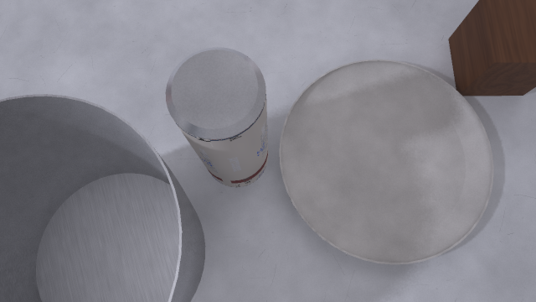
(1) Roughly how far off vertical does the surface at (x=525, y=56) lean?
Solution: ~90°.
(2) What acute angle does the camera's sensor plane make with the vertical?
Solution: ~73°.
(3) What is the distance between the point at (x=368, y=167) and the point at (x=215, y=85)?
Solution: ~17.2cm.
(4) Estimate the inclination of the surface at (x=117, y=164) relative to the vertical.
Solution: ~6°.
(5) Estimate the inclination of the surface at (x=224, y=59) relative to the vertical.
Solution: ~90°.
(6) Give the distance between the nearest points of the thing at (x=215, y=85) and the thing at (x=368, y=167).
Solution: ~0.9cm.
